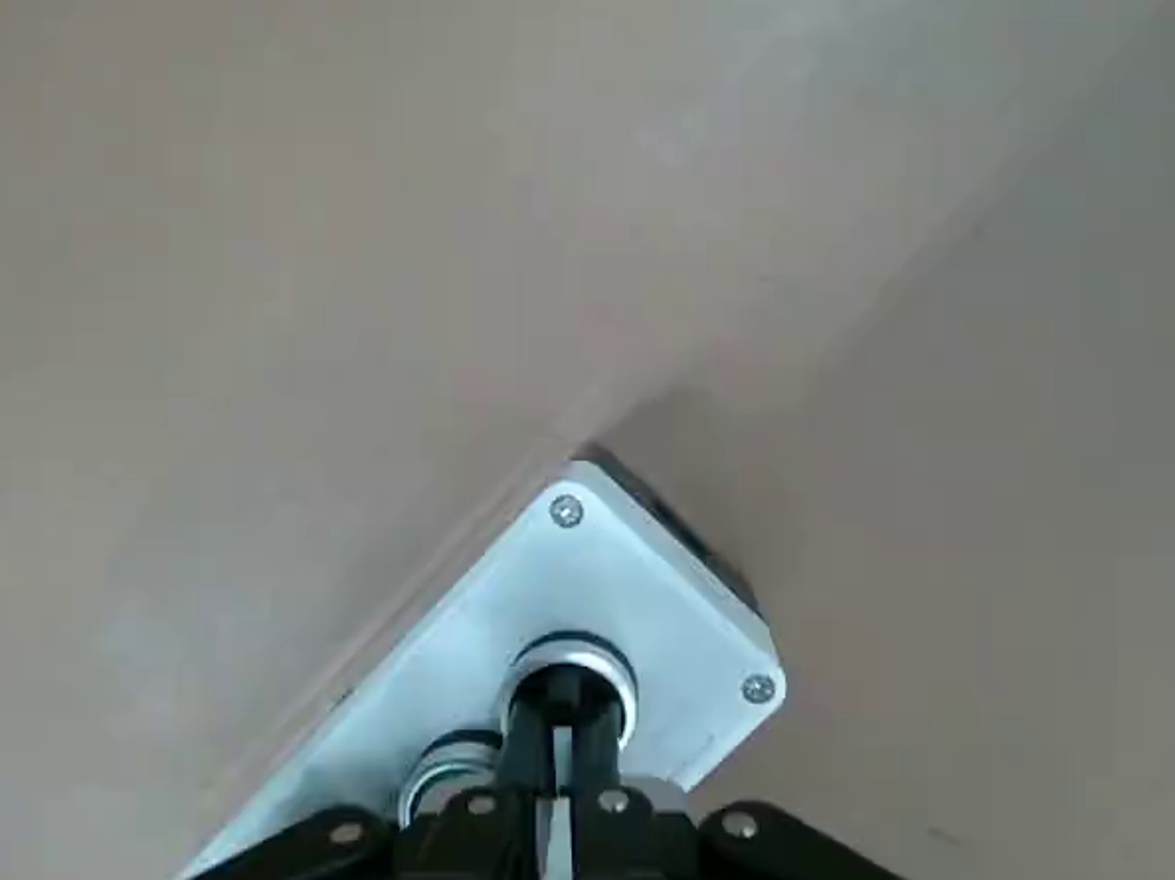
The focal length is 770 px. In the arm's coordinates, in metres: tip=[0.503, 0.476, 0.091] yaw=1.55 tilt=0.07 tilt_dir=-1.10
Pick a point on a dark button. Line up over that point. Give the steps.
Dark button: at (566, 669)
Where the gripper would land: (602, 605)
Error right in the image ≈ -0.002 m
Error up in the image ≈ 0.011 m (measured parallel to the ground, though from here the point appears below the landing spot)
Image right, in the arm's axes = (cos(yaw), sin(yaw)) = (cos(1.55), sin(1.55)) = (0.021, 1.000)
Image up, in the arm's axes = (-sin(yaw), cos(yaw)) = (-1.000, 0.021)
Move = error right × image right + error up × image up = -0.002 × (0.021, 1.000) + 0.011 × (-1.000, 0.021) = (-0.011, -0.002) m
Target = tip + move = (0.503, 0.476) + (-0.011, -0.002) = (0.492, 0.474) m
Distance to move = √((-0.011)² + (-0.002)²) = 0.011 m
Lined up already (within 0.02 m)? 0.011 < 0.02, so yes
